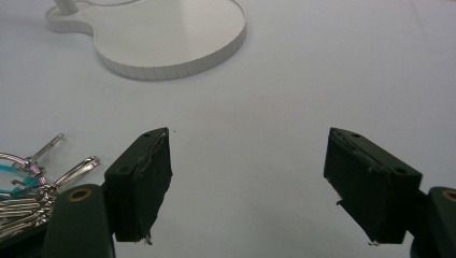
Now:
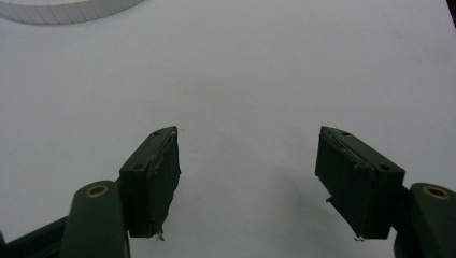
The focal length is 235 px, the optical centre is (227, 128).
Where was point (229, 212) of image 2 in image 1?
out of view
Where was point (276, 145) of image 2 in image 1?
hidden
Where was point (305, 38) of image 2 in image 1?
[378, 102]
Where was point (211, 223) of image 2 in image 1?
out of view
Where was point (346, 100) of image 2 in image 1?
[427, 170]
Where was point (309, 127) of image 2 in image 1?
hidden
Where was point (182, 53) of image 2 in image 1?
[262, 112]
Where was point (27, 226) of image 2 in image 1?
out of view
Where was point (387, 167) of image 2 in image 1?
on the gripper
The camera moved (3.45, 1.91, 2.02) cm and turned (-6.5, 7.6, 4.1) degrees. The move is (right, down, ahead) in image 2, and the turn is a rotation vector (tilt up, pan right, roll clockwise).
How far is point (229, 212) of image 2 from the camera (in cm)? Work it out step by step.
In image 1: out of view, so can't triangulate
Estimated depth ≈ 11.5 cm
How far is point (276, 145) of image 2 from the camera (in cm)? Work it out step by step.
In image 1: hidden, so can't triangulate
Estimated depth ≈ 13.4 cm
